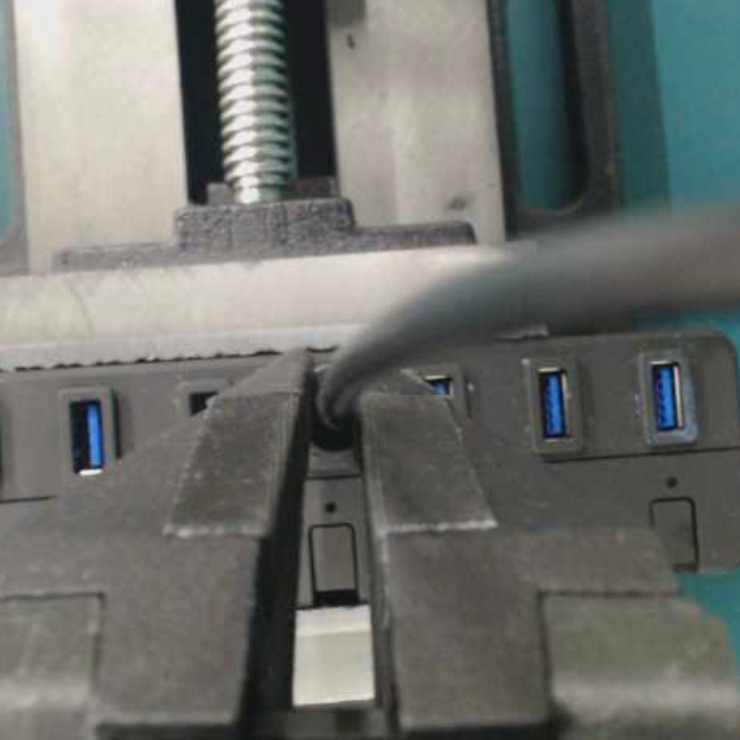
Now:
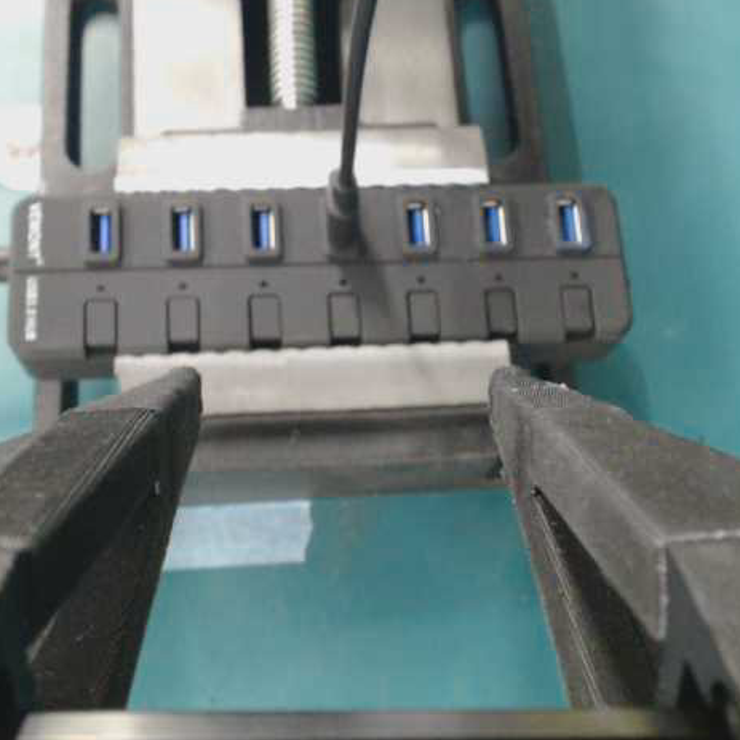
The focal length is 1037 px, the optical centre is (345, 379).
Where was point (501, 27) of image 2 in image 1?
out of view
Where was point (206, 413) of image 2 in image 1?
hidden
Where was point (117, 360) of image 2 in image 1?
hidden
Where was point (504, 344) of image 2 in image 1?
hidden
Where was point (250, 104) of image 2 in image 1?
[195, 156]
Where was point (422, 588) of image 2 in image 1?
out of view
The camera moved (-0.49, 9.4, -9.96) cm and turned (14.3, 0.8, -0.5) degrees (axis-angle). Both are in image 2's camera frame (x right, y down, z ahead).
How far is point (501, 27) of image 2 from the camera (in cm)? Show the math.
In image 1: out of view, so can't triangulate
Estimated depth ≈ 36.2 cm
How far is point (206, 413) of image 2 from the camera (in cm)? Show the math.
In image 1: hidden, so can't triangulate
Estimated depth ≈ 26.2 cm
